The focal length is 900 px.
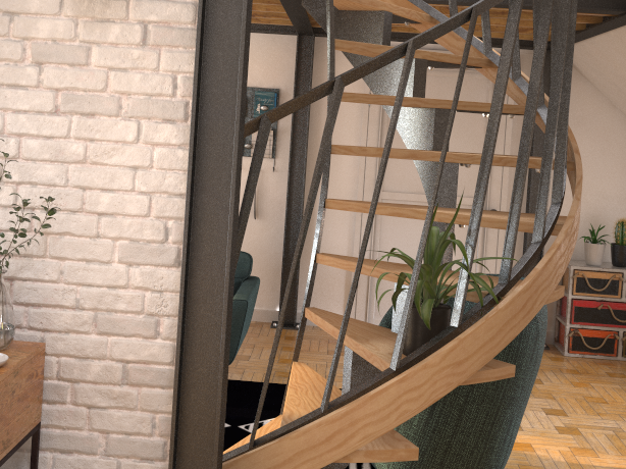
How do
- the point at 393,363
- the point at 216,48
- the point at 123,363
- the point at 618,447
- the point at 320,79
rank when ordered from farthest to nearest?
the point at 320,79 > the point at 618,447 > the point at 393,363 > the point at 123,363 > the point at 216,48

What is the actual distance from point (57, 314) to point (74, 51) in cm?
78

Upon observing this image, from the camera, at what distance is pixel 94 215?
2655mm

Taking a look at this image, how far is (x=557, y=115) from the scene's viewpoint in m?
3.26

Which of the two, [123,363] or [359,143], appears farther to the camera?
[359,143]

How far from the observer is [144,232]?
2655 millimetres

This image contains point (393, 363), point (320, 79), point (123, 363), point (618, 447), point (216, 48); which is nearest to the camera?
point (216, 48)

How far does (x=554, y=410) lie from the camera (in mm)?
5683

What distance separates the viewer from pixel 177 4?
2.57m

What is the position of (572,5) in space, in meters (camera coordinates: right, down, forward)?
(1.01, -0.89, 3.47)

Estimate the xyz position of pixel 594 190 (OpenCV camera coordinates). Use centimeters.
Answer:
(226, -36, 728)

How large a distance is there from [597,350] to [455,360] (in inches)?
177

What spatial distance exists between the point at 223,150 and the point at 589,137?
5298 mm

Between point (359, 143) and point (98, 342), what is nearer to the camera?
point (98, 342)

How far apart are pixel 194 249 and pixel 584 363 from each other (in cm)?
497

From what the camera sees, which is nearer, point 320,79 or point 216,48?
point 216,48

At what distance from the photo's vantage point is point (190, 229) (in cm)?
259

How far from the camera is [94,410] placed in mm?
2726

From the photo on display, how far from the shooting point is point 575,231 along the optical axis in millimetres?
3397

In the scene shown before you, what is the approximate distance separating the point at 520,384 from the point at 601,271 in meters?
3.45

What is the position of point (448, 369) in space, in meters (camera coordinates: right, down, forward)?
(0.43, 0.42, 2.92)

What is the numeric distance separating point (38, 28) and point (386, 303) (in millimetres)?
5186

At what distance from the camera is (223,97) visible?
2560 mm
